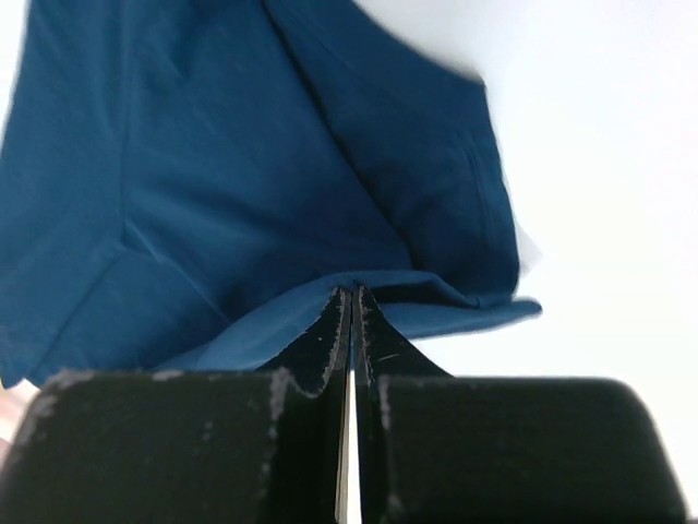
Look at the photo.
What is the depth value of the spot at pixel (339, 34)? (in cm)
18.7 centimetres
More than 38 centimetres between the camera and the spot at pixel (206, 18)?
No
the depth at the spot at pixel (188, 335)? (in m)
0.326 metres
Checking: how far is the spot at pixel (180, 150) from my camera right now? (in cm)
23.8 centimetres
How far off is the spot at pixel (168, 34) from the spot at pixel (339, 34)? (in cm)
8.5 centimetres
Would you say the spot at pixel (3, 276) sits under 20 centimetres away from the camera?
No
